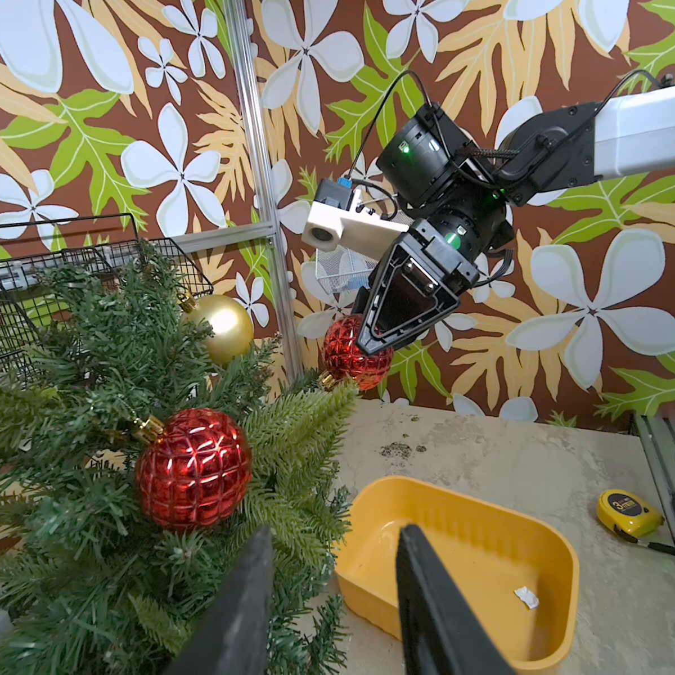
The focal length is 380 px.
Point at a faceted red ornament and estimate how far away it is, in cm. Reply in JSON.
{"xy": [193, 469], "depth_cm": 16.9}
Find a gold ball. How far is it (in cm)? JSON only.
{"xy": [220, 310], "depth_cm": 28.0}
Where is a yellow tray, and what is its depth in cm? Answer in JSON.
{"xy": [501, 552], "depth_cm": 45.0}
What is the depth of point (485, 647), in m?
0.060
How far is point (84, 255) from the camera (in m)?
0.531
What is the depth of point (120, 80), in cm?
59.6
